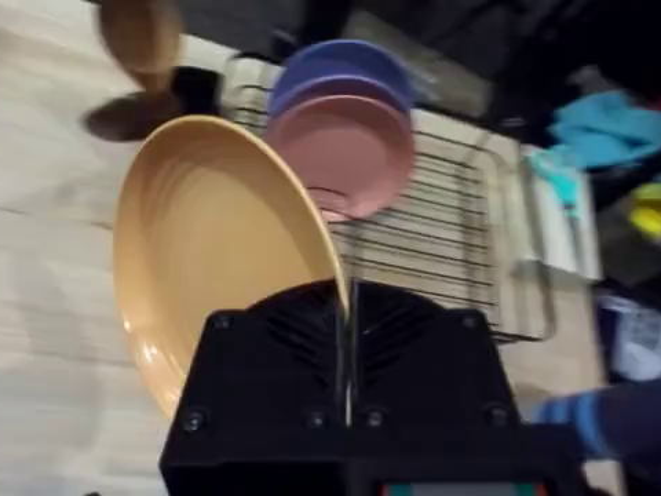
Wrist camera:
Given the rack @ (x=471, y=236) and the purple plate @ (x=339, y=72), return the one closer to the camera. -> purple plate
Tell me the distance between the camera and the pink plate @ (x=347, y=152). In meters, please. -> 0.567
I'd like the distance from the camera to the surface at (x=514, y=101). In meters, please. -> 2.088
